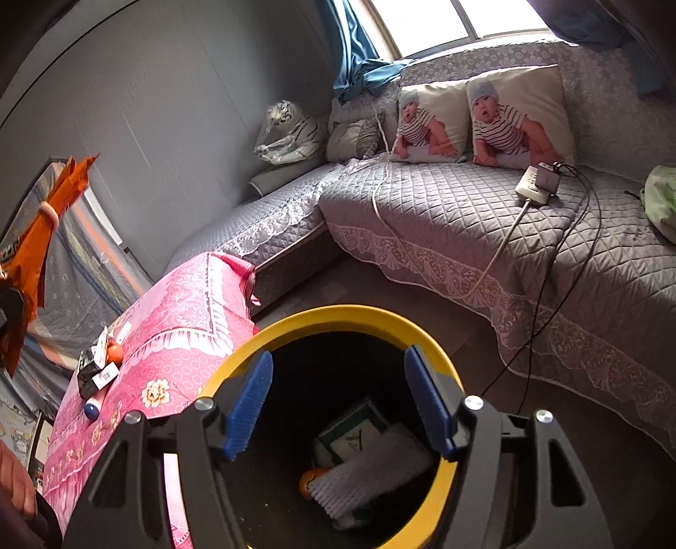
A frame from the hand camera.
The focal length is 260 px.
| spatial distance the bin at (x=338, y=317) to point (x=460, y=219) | 38.9 cm |
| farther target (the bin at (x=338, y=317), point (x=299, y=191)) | point (x=299, y=191) |
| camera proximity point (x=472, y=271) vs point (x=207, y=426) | point (x=207, y=426) |
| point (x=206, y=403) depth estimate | 7.3 cm |
